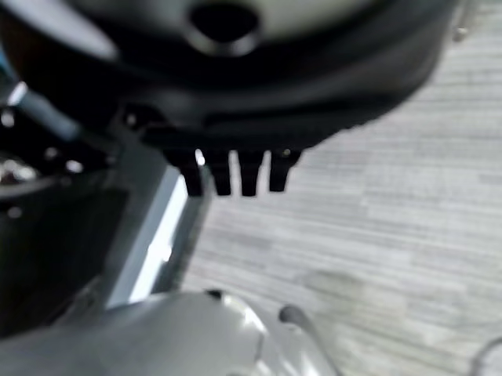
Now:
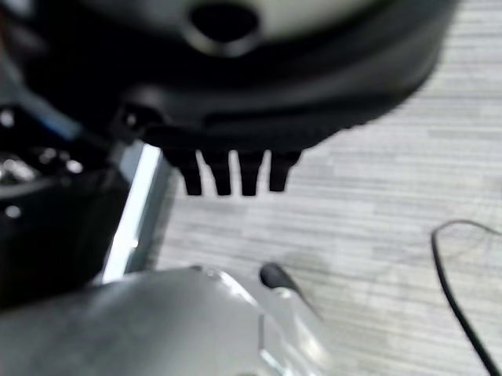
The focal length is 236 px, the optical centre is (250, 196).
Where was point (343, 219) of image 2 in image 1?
[375, 266]
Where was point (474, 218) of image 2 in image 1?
out of view
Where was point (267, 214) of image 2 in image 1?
[294, 251]
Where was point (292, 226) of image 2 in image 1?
[318, 267]
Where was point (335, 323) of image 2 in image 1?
out of view
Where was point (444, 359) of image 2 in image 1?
out of view
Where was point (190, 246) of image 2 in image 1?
[217, 275]
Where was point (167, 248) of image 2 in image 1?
[195, 274]
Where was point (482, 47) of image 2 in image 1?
out of view
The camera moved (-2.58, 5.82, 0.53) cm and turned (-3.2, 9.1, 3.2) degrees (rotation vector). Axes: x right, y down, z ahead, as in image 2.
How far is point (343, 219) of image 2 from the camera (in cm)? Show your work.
Same point in image 1: (375, 266)
Lens distortion: small
Without the rotation = (375, 266) rotated by (3.2, -9.1, -3.2) degrees = (332, 242)
Disparity in y = 242 - 219 = 23 px
Pixels from centre = 242 - 196 = 46 px
Depth = (focal length × move down - pixels from centre × move ahead) / disparity = (236 × 5.82 - 46 × 0.53) / 23 = (1373.52 - 24.38) / 23 = 1349.14 / 23 = 58.7 cm
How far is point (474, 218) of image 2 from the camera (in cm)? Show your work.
Same point in image 1: out of view, so can't triangulate
Estimated depth ≈ 51.4 cm
